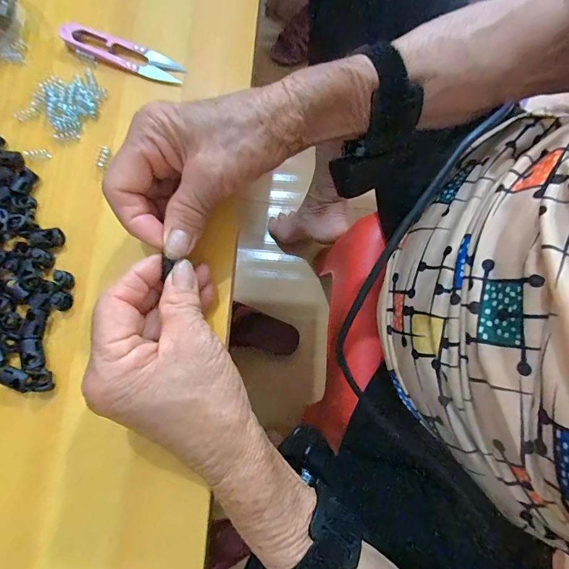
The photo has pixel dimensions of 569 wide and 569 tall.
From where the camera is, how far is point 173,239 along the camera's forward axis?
21.1 cm

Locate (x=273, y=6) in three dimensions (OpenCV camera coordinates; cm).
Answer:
(-2.9, -70.7, 91.9)

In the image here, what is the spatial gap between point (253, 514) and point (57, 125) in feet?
0.97

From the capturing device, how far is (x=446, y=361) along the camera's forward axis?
24.4 centimetres

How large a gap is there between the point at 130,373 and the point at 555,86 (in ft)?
1.13

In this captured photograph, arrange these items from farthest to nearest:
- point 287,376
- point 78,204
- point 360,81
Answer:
point 287,376
point 78,204
point 360,81

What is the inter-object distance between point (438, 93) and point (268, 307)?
54.2 centimetres

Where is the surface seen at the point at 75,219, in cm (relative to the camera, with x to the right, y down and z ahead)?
(-15.2, -4.7, 26.2)

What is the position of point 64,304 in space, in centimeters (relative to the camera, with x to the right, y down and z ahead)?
(-14.9, 1.4, 24.5)

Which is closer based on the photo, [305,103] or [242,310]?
[305,103]

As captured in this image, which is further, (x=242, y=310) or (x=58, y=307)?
(x=242, y=310)

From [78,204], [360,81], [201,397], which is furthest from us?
[78,204]

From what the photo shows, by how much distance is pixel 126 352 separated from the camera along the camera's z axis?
7.06 inches

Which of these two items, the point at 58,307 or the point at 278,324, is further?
the point at 278,324

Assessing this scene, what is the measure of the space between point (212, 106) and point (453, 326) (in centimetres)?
20.2

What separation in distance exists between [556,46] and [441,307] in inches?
7.24

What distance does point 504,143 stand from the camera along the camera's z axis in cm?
27.3

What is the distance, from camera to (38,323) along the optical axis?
0.24 metres

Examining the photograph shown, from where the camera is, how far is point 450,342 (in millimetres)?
238

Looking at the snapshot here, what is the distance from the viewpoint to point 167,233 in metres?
0.21

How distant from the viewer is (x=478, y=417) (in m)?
0.23

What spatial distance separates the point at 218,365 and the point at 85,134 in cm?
21.4

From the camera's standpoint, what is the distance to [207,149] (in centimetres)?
20.0
